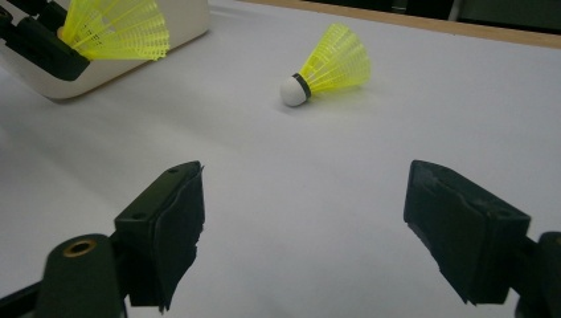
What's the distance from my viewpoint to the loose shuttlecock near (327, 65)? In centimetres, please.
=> 26.2 cm from the camera.
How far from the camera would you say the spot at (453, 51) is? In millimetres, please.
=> It's about 336 mm away.
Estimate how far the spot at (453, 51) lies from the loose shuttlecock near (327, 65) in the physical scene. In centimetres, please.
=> Best guess: 18.2 cm.
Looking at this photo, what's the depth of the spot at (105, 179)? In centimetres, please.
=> Approximately 22.9 cm.
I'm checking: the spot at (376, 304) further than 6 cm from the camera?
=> yep
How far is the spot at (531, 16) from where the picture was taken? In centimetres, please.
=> Looks like 120.8 cm.
